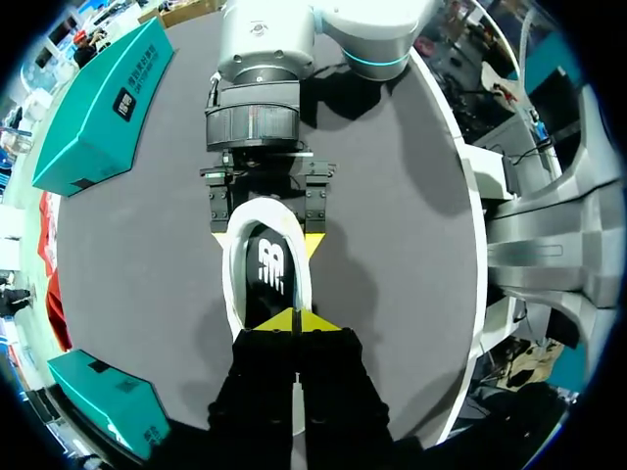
- Which is at less depth: the black insole located at (x=266, y=269) or point (x=444, y=218)?
- the black insole located at (x=266, y=269)
- Which has the lower depth value, point (x=446, y=312) or point (x=254, y=269)?
- point (x=254, y=269)
- Between the black insole located at (x=266, y=269) and point (x=446, y=312), what's the distance?
- 295 mm
- Answer this for the image: point (x=171, y=227) closer to the camera than point (x=360, y=88)? Write 1 for yes and 0 for no.
- 1
- Please report the distance between the lens and point (x=435, y=303).
- 270 mm
- Please estimate how far point (x=200, y=109) lies from point (x=444, y=218).
- 452 mm
- Could you estimate how far point (x=200, y=109) is from the camera?
- 279 mm
